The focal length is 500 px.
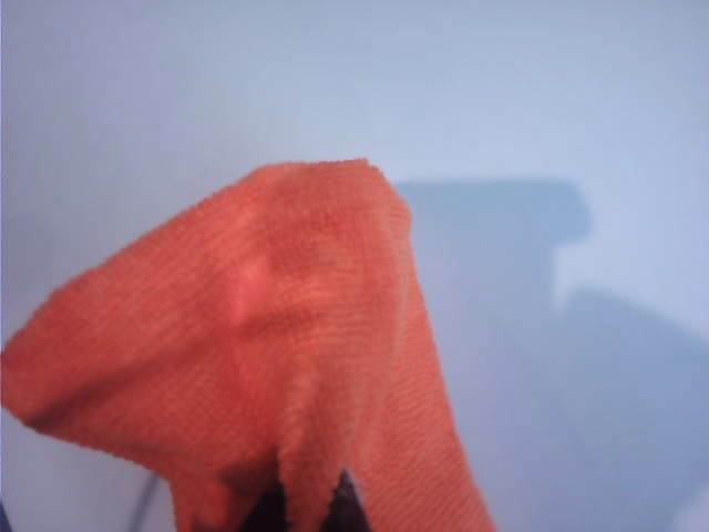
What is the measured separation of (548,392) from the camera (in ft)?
0.64

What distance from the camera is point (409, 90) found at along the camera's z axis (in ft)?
0.73

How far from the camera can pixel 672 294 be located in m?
0.19

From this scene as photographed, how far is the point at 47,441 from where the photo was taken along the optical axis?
0.740 feet

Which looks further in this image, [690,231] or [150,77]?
[150,77]

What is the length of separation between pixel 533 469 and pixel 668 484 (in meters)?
0.05

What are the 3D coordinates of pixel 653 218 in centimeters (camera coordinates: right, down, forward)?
(11.5, -1.8, 19.9)

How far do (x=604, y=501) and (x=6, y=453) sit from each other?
25.5 centimetres

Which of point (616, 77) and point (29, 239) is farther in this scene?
point (29, 239)

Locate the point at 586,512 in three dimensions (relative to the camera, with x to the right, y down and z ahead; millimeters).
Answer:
(84, 92, 188)

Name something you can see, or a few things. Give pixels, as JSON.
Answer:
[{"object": "cloth", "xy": [278, 355]}]

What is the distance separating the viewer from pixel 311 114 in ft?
0.75

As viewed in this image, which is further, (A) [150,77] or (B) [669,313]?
(A) [150,77]

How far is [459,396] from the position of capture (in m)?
0.20

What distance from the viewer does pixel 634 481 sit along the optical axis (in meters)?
0.19

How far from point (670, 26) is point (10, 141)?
12.18 inches

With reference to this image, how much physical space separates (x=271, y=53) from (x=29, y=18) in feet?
0.45

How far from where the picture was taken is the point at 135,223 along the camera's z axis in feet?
0.77
